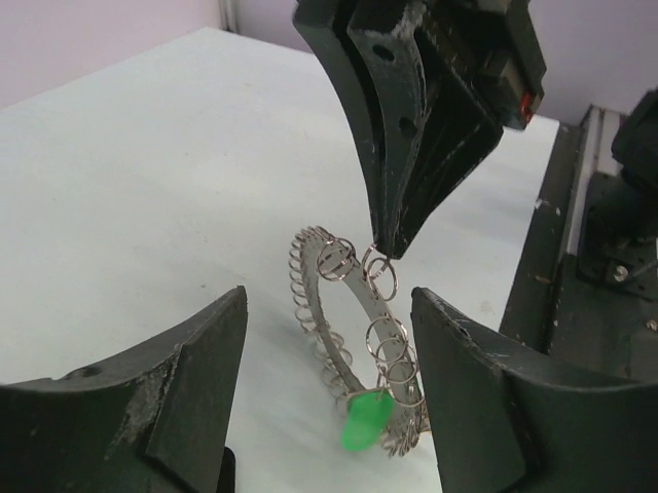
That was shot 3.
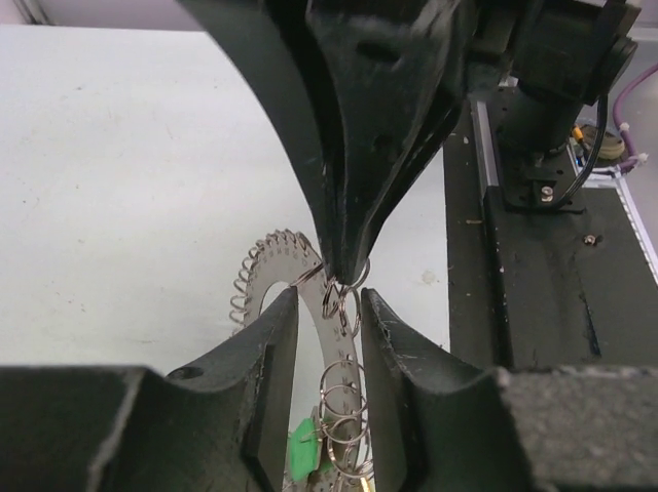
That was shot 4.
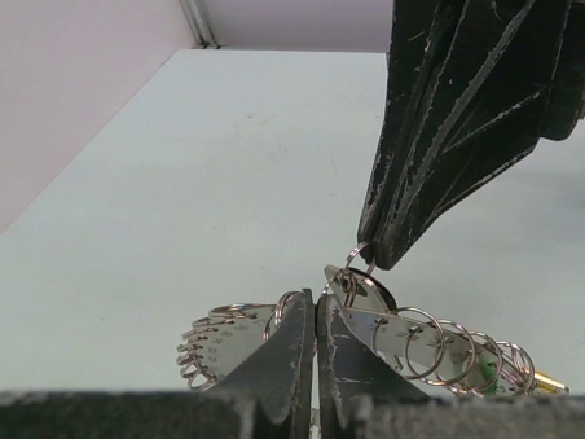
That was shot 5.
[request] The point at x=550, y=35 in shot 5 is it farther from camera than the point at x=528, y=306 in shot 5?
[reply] no
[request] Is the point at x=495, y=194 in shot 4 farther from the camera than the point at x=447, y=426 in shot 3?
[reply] yes
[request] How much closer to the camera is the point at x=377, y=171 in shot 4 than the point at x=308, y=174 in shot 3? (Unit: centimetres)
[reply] 38.3
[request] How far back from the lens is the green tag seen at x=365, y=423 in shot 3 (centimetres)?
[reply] 22.5
